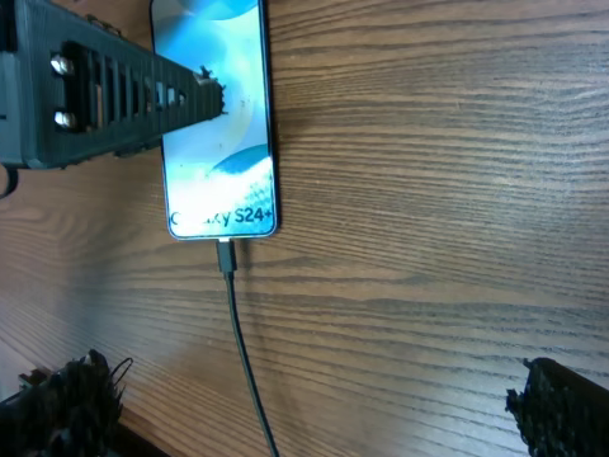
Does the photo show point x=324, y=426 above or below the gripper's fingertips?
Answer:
below
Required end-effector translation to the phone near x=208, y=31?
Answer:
left by 8 cm, up by 8 cm and forward by 22 cm
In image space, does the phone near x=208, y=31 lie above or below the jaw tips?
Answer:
above
